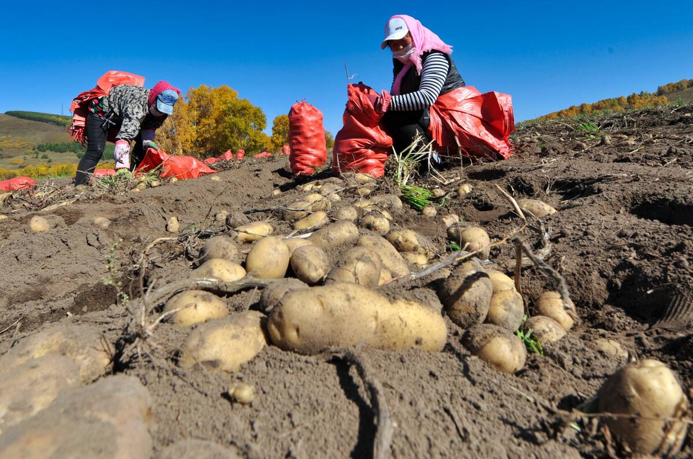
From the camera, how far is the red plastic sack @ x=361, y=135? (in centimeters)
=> 332.7 cm
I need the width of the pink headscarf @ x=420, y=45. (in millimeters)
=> 534 mm
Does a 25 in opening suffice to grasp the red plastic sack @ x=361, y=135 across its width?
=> yes
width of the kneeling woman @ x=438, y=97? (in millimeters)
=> 709 mm
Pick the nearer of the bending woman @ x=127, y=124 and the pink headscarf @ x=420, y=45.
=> the pink headscarf
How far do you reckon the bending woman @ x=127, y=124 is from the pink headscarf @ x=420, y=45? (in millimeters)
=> 2704 mm
